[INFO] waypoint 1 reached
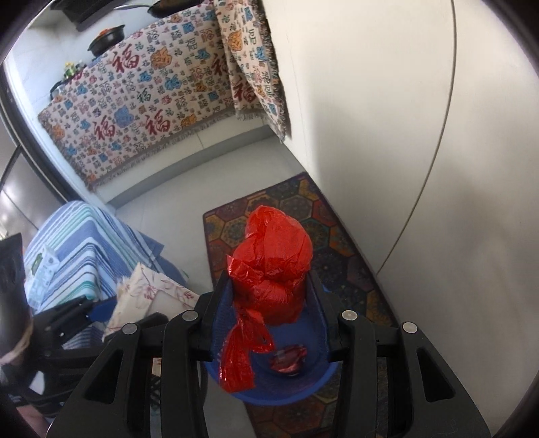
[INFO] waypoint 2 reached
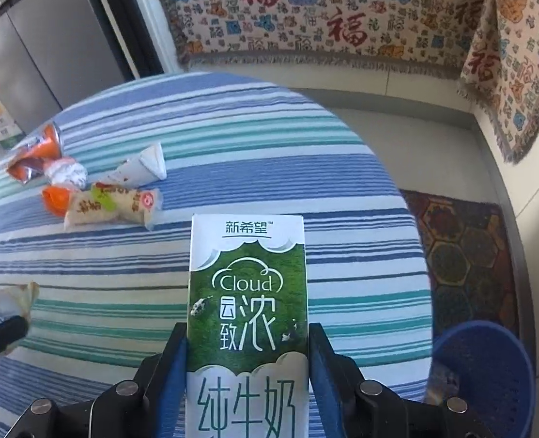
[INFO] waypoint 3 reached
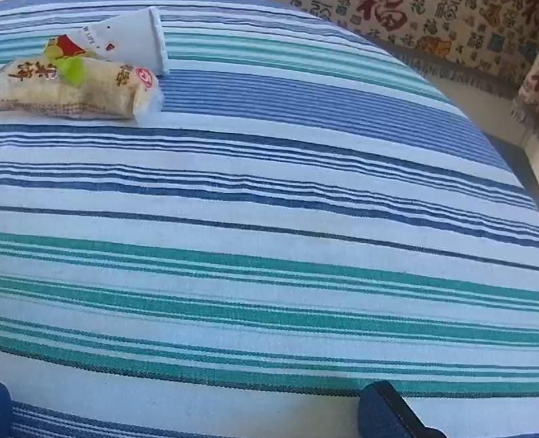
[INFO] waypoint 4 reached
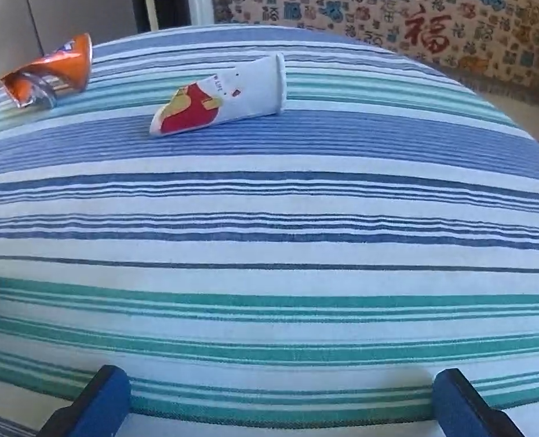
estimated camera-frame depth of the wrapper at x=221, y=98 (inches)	7.8
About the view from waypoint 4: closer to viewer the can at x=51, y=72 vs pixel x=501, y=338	pixel x=501, y=338
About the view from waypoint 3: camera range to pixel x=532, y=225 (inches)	7.1
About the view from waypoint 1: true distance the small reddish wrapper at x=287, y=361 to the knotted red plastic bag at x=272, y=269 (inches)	18.0
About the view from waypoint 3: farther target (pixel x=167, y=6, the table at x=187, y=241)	pixel x=167, y=6
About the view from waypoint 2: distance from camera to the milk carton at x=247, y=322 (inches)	4.1
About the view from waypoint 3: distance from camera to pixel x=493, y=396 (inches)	4.5
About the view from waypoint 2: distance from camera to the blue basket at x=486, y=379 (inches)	15.5
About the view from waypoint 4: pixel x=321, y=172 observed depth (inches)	6.9
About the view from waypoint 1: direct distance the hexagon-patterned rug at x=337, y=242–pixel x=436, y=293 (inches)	16.5
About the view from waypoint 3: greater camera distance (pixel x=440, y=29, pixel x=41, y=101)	pixel x=440, y=29
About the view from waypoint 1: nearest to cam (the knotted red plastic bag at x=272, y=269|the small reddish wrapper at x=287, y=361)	knotted red plastic bag
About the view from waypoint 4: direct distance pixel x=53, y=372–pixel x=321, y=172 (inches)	5.9
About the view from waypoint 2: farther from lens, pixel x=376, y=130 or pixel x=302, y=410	pixel x=376, y=130
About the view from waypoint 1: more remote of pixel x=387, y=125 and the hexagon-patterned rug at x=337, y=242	hexagon-patterned rug at x=337, y=242
